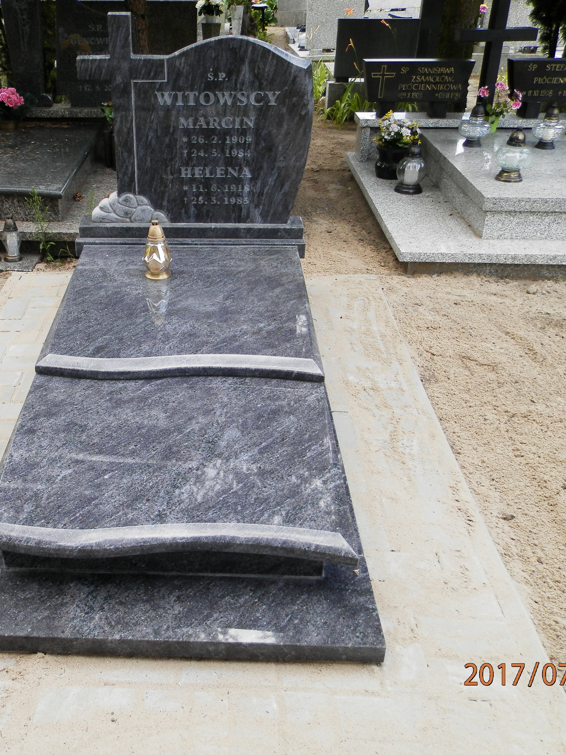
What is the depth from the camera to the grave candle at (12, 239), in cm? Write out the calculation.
Edges: (8, 218), (14, 261)
Physical span parallel to the image plane ≈ 19.9 cm
Span in pixels = √((14 − 8)² + (261 − 218)²) = 43 px
Focal length ≈ 730 px
Distance = focal length × physical span / span in pixels = 730 × 19.9 / 43 = 337.8 cm
